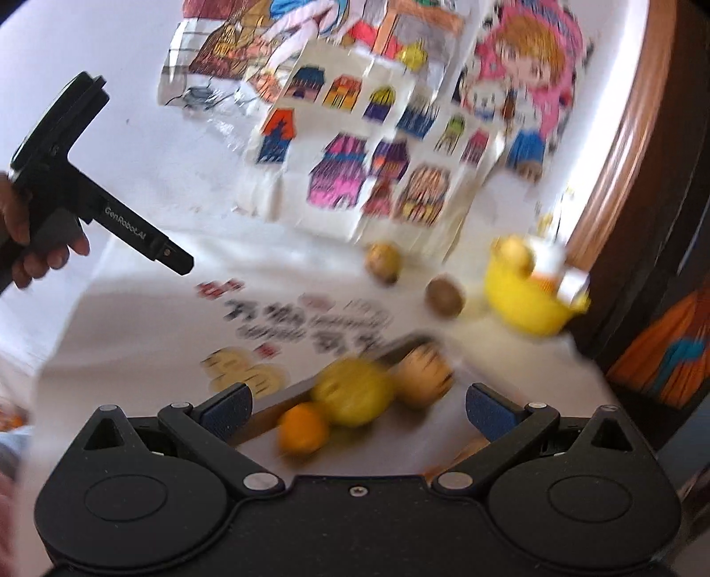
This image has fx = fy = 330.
How far is pixel x=134, y=235 from where the picture was taken in m?
0.180
How far are pixel x=494, y=416 and pixel x=532, y=176 from each other in m?
0.574
What's the extra depth of pixel x=532, y=176 beyond pixel x=430, y=408 in m?
0.220
Estimate the distance from the camera to pixel x=92, y=235. I need it in m.
0.356
Please report the distance between the lens and pixel x=494, y=416. I need it in m.
0.107
